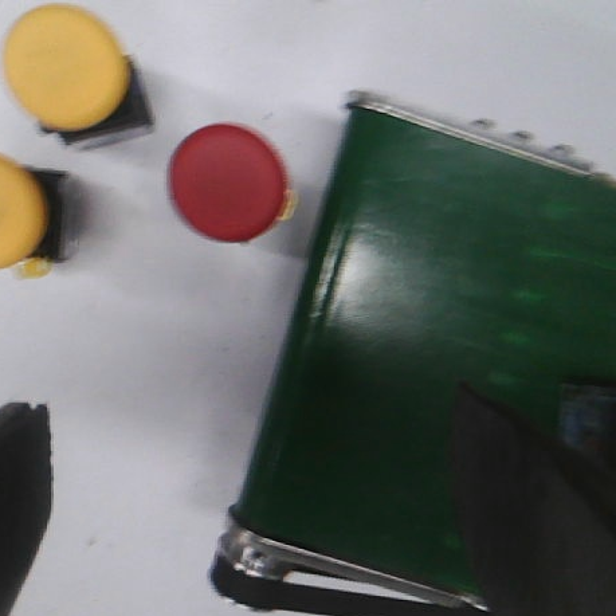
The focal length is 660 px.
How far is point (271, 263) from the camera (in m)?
0.286
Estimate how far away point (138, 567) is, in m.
0.296
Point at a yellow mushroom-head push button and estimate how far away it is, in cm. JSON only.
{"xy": [67, 67], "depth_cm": 20.4}
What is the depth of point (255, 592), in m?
0.223
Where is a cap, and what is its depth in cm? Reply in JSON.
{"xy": [228, 180], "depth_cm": 20.8}
